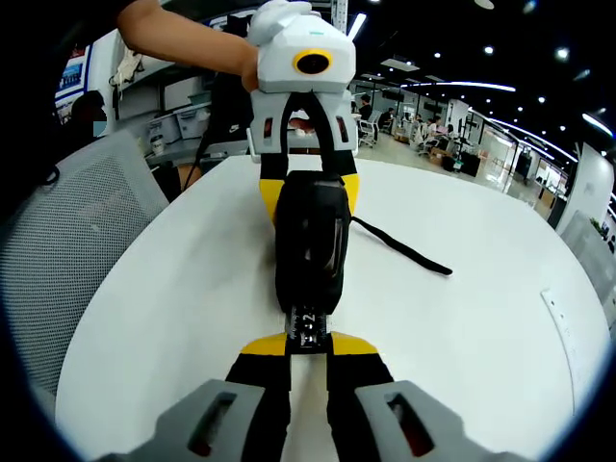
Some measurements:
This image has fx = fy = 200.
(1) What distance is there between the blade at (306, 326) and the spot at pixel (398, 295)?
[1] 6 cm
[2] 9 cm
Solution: [2]
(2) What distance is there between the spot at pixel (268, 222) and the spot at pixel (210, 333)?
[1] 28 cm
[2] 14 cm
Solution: [2]
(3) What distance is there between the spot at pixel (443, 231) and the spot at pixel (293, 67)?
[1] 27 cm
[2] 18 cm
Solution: [1]
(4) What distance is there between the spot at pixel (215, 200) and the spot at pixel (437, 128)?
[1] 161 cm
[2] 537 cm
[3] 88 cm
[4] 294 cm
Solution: [2]
